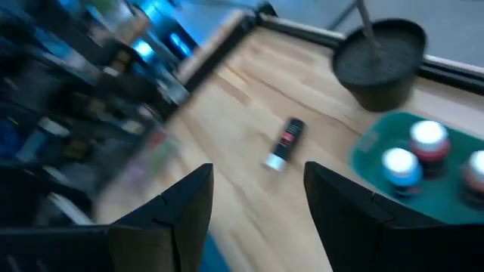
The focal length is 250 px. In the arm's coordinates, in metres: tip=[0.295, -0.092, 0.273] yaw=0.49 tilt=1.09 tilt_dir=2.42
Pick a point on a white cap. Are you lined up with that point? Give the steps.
White cap: at (429, 134)
Where the gripper would land if lowered straight down: (378, 260)
Offset right in the image ~ 0.093 m
Offset up in the image ~ 0.096 m
Image right, in the arm's axes = (cos(yaw), sin(yaw)) = (cos(0.49), sin(0.49)) = (0.882, 0.471)
Image up, in the arm's axes = (-sin(yaw), cos(yaw)) = (-0.471, 0.882)
Move = offset right * image right + offset up * image up = 0.093 * (0.882, 0.471) + 0.096 * (-0.471, 0.882) = (0.037, 0.128) m
Goal = tip + move = (0.295, -0.092) + (0.037, 0.128) = (0.332, 0.036) m
Distance to move = sqrt(0.037**2 + 0.128**2) = 0.133 m
Lined up (within 0.02 m)? 0.133 >= 0.02, so no
